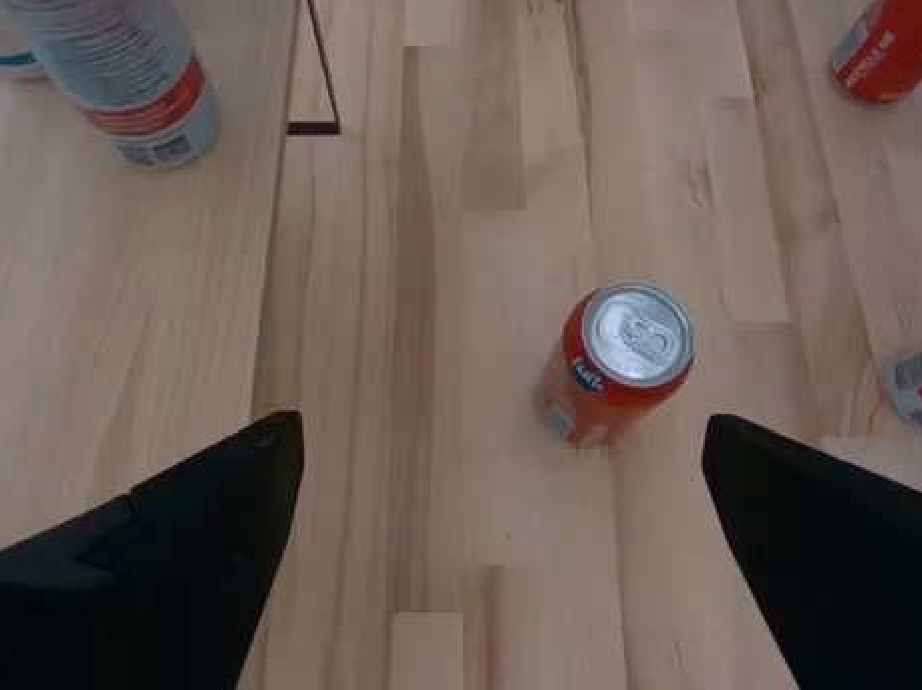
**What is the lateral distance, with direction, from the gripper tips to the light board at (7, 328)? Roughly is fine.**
8 inches left

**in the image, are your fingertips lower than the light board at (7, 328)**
yes

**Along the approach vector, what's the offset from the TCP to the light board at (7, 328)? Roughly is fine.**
7 inches

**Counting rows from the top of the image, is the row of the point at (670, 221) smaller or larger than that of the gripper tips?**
smaller

